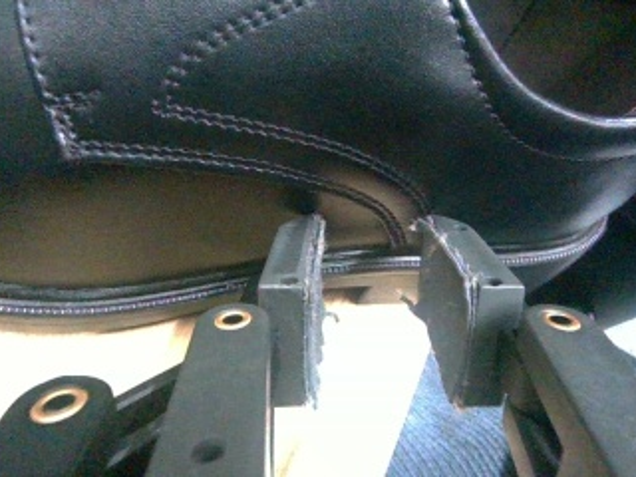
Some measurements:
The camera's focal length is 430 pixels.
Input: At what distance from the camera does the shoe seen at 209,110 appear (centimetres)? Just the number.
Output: 7.8
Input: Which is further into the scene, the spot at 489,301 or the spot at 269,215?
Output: spot at 269,215
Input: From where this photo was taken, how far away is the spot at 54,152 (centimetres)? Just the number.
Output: 7.6
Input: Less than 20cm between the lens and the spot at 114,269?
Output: yes
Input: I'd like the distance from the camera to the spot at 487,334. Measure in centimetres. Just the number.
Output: 7.5
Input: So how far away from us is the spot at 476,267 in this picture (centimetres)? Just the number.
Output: 7.9
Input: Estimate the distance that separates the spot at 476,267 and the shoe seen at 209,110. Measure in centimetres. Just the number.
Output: 5.6
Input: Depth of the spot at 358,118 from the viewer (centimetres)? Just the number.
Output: 8.2
